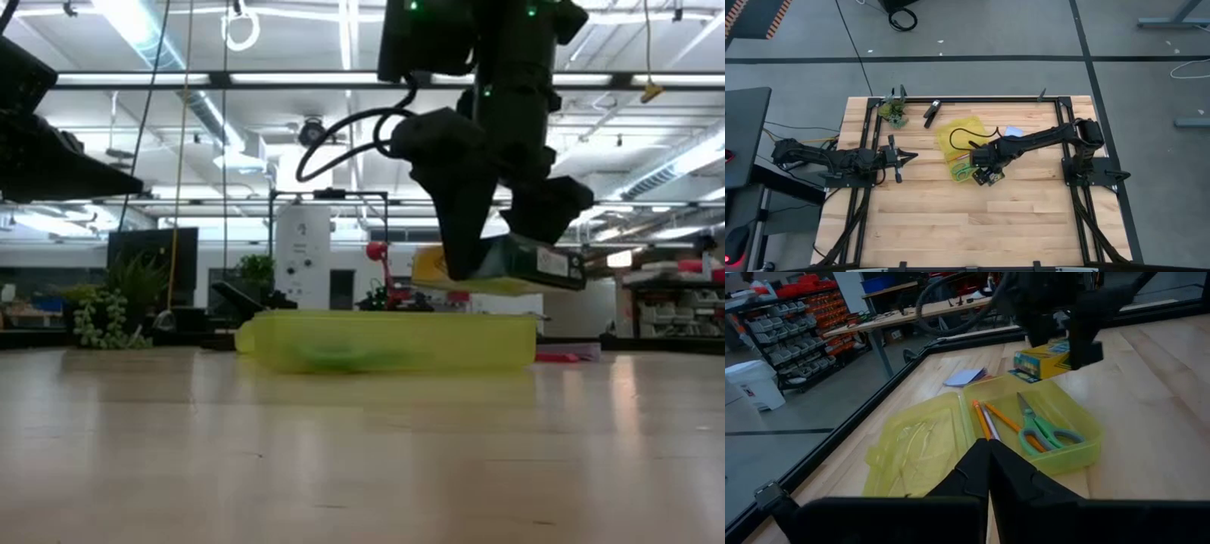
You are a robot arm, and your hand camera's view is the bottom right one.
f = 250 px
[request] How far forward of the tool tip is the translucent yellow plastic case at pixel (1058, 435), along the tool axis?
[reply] 189 millimeters
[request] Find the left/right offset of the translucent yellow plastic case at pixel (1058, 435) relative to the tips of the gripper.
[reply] 104 millimeters to the right
